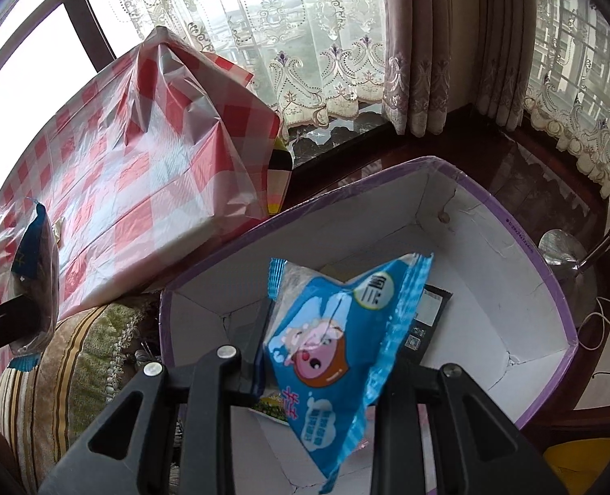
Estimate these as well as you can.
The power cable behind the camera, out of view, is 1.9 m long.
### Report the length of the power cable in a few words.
1.9 m

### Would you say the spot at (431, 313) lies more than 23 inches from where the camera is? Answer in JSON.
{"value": false}

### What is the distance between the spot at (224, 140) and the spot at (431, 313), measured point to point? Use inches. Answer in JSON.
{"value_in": 10.9}

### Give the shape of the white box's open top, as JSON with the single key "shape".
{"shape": "polygon"}

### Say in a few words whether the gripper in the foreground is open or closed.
Closed on a packet

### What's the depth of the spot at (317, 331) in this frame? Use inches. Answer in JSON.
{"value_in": 2.7}

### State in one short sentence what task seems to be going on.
A gripper is moving a small snack packet into or out of a white box.

